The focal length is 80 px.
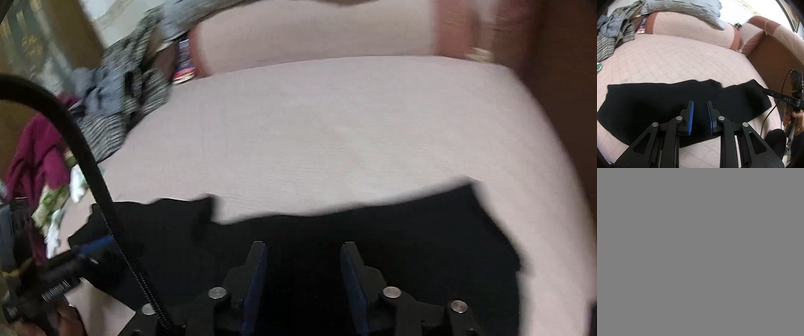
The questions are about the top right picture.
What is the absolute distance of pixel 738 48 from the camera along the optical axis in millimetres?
632

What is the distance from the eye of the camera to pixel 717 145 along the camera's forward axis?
0.438 ft

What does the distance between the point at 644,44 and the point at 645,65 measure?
0.184 m

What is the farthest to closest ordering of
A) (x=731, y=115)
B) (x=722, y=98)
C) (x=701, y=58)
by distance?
(x=701, y=58), (x=722, y=98), (x=731, y=115)

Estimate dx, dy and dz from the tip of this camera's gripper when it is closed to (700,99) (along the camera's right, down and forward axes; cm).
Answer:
(0.2, -0.3, 3.7)

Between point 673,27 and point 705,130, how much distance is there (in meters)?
0.592

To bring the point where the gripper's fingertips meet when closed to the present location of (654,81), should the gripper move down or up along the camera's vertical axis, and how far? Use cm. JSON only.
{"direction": "up", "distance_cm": 4.4}

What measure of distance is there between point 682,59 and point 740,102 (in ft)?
0.823

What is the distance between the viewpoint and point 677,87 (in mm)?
169

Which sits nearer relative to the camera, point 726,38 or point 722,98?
point 722,98

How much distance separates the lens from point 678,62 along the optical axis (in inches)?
10.68

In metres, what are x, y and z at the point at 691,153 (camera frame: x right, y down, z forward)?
(-0.015, 0.130, 0.111)

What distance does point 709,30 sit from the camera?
0.480 m

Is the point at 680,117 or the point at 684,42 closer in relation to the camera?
the point at 680,117

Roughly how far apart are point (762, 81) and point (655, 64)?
1.981ft

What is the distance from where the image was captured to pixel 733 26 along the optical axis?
0.550 m

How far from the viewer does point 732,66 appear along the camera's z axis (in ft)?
1.242

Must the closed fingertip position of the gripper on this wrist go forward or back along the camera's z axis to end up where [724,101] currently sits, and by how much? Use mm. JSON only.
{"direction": "forward", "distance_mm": 63}

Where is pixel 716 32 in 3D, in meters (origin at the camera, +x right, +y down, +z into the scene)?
(0.128, -0.385, 0.495)

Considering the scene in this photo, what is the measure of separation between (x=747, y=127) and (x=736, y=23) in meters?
1.009

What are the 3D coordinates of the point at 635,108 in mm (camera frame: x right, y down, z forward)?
(-121, 45, 112)

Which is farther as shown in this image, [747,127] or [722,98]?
[722,98]

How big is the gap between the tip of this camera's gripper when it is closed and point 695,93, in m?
0.045

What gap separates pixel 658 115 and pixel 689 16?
60.1 centimetres

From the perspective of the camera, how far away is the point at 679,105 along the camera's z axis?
0.473 ft

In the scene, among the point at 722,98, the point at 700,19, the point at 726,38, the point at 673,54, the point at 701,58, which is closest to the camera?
the point at 722,98

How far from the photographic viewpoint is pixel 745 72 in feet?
1.286
